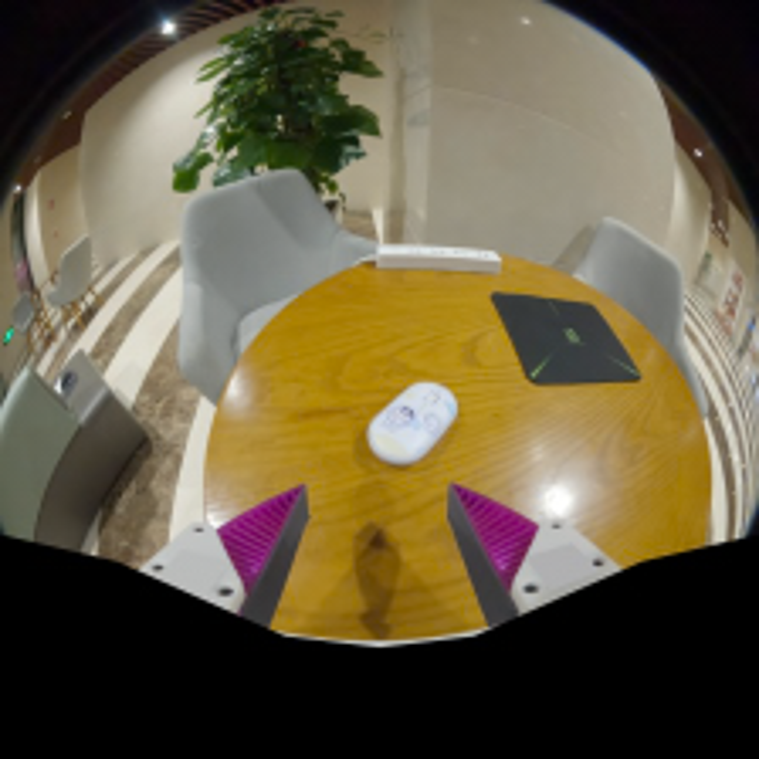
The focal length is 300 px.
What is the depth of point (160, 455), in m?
1.035
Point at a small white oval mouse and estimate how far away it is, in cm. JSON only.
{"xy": [411, 421], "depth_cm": 27.1}
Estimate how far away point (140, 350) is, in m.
1.504
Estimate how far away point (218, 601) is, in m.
0.055
